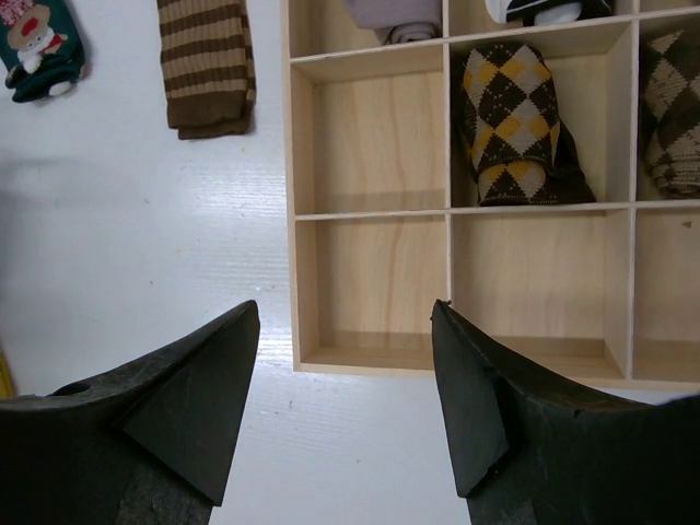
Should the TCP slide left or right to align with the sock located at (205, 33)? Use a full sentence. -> Aligning the TCP with the sock located at (205, 33) requires a shift to the left.
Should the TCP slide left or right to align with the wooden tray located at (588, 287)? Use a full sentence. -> Aligning the TCP with the wooden tray located at (588, 287) requires a shift to the right.
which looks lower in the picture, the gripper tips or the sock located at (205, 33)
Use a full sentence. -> In the picture, the gripper tips appear lower than the sock located at (205, 33).
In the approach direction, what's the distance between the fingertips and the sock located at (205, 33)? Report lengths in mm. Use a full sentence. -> Counting only the direction the gripper points, the sock located at (205, 33) is ahead of the jaw tips by 291 mm.
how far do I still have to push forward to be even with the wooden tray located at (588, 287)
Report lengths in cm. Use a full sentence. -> Only counting the approach direction, the wooden tray located at (588, 287) is forward of the fingertip plane by 10.1 cm.
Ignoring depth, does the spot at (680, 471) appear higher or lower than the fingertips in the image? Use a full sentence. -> In the image, the spot at (680, 471) appears lower than the fingertips.
